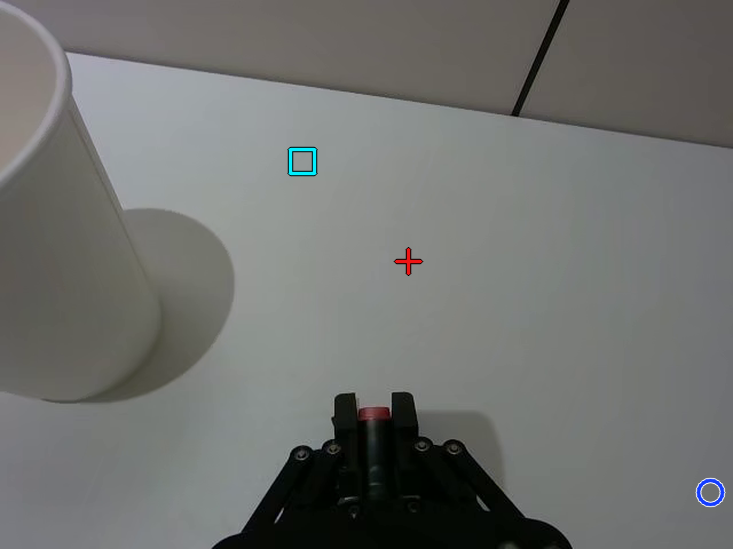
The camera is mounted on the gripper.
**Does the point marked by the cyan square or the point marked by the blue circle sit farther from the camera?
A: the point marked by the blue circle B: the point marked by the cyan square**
B

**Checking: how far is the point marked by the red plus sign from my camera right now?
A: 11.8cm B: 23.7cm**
B

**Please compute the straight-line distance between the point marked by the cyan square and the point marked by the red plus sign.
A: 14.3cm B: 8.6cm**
B

